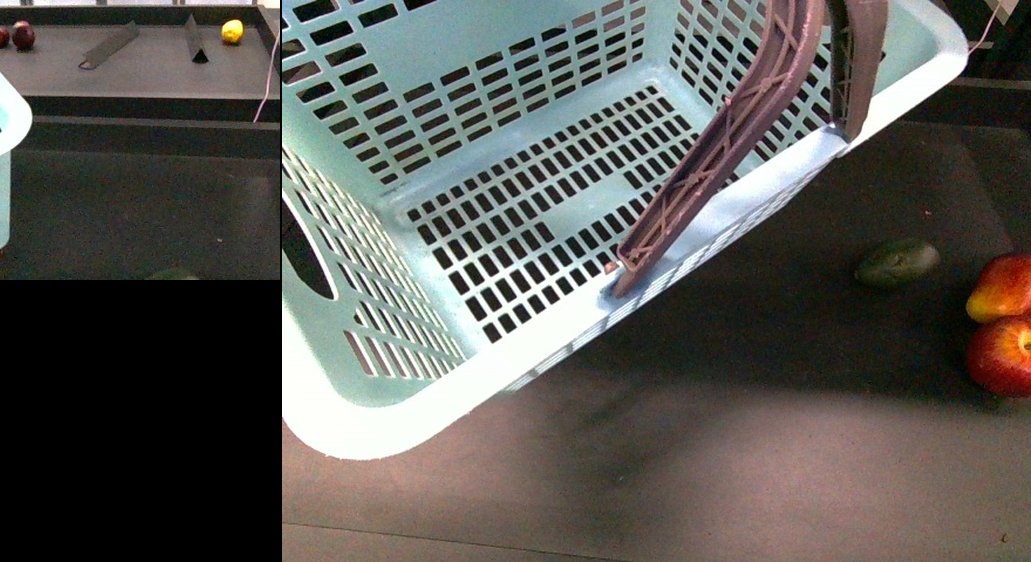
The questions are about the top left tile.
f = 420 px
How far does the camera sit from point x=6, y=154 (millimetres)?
295 mm

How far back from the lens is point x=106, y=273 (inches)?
22.6 in

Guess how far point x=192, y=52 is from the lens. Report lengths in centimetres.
125.8 cm

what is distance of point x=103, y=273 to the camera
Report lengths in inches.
22.6 in

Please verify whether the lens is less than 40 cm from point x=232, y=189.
no

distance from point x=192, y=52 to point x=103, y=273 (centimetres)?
84.5 cm

